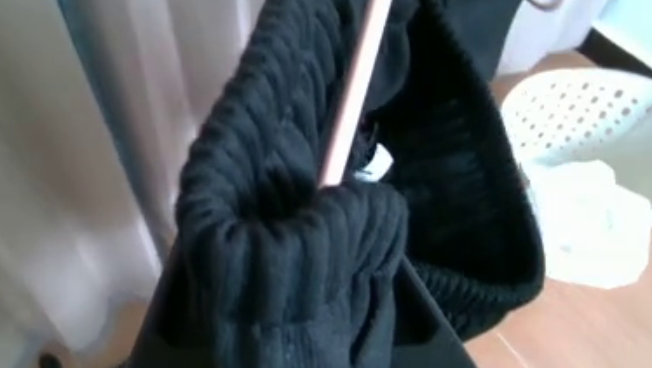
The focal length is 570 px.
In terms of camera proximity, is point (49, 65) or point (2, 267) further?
point (2, 267)

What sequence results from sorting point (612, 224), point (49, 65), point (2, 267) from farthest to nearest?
point (612, 224) > point (2, 267) > point (49, 65)

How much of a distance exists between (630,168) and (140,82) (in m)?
1.078

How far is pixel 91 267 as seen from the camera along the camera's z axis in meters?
1.053

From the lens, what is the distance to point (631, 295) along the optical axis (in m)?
1.389

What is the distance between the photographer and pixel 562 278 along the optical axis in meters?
1.135

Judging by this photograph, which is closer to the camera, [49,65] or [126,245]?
[49,65]

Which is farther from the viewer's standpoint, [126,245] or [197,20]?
[126,245]

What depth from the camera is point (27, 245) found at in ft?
2.854

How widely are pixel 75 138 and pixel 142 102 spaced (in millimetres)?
110

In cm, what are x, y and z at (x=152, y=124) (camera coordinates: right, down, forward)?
(-26.4, -9.1, 83.8)

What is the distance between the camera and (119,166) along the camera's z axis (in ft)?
2.865

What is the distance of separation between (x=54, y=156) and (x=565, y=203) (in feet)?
2.938

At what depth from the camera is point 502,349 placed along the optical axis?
4.240 ft

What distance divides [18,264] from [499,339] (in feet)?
3.289

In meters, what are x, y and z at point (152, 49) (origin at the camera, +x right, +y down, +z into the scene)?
(-0.236, -0.184, 0.752)

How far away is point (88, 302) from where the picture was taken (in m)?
1.110

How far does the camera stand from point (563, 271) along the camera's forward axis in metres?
1.125

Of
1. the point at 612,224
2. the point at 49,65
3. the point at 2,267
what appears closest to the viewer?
the point at 49,65

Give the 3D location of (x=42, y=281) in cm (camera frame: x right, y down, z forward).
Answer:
(-51.0, 17.6, 95.4)

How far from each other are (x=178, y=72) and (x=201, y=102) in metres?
0.086

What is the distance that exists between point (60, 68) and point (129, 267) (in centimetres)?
54.9

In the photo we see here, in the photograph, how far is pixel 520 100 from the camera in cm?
131.5
